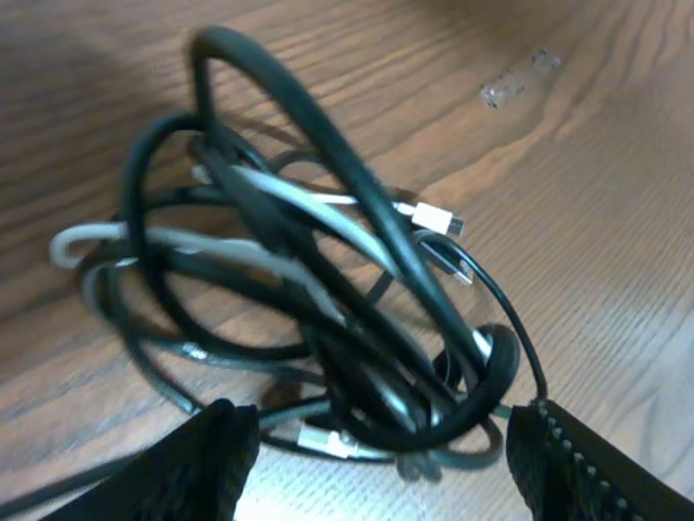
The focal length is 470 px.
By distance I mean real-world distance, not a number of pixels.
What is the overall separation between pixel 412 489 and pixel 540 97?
23.8 centimetres

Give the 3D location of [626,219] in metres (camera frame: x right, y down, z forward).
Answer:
(0.192, -0.028, 0.307)

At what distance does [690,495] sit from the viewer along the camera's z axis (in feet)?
0.976

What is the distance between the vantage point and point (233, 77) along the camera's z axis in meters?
0.203

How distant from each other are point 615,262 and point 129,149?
0.285 metres

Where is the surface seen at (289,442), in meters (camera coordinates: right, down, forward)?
(-0.023, 0.073, 0.191)

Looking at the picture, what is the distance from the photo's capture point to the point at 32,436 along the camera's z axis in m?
0.158

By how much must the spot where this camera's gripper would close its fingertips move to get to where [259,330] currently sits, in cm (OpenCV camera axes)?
(-4.2, -0.6, 9.8)

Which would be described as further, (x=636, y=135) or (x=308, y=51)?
(x=636, y=135)

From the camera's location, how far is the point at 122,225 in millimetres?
171

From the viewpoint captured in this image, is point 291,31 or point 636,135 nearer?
point 291,31

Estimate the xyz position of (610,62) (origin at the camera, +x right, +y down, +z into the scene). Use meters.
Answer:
(0.192, -0.144, 0.325)

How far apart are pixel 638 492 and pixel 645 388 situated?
0.289 m

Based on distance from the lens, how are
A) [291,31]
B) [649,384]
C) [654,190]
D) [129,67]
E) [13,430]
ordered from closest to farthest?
[13,430] < [129,67] < [291,31] < [649,384] < [654,190]

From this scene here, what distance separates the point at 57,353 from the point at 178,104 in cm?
10.1

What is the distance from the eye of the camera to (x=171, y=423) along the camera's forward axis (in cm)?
17.5

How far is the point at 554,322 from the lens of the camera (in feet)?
0.867

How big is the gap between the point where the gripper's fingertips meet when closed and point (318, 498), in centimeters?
11.8

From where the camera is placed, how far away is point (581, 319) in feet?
0.900

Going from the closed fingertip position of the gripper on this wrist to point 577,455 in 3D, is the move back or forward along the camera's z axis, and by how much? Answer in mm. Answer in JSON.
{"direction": "back", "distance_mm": 26}

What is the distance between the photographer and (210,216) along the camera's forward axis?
0.628 feet

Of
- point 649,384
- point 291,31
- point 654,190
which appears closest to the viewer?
point 291,31

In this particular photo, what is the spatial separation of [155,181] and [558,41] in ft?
0.889

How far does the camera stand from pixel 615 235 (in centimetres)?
29.9

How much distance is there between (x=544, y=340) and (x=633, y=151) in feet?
0.555

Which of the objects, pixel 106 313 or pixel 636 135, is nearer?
pixel 106 313

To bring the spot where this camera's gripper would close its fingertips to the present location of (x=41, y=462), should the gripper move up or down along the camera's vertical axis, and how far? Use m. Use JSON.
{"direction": "down", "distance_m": 0.031}
